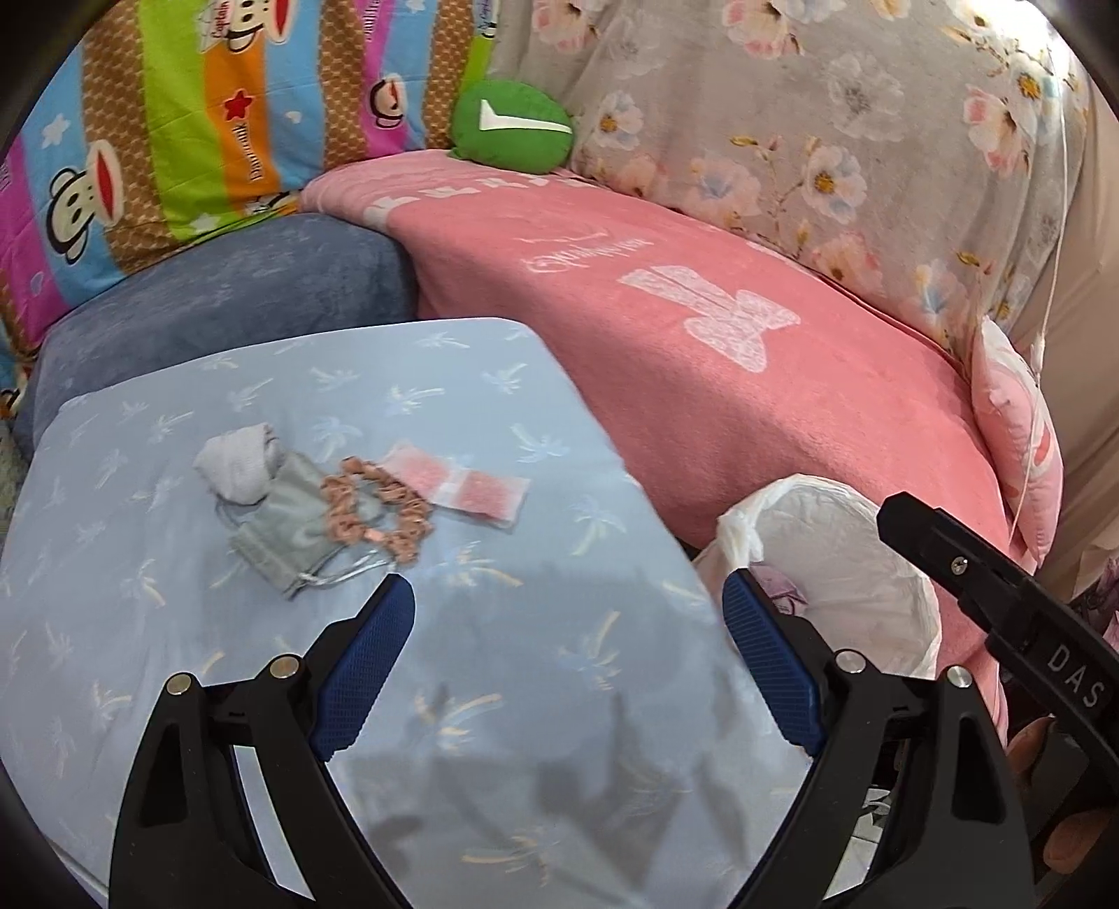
Suppose two copies of the dark blue cushion located at column 224, row 294 slid sideways at the same speed in opposite directions. Which way, right or left, is the one that exits the photo first going?

left

If a zoomed-in crop is centered on the pink-printed plastic packet located at column 462, row 487 and I want it on the grey face mask instead, which way do I slide the crop, left or right?

left

Which direction should the pink-printed plastic packet located at column 462, row 487 be nudged, right or left, to bring it sideways toward the white wad in the picture?

left

For someone standing behind the camera and looking the same way, is the peach scrunchie to their right or left?

left

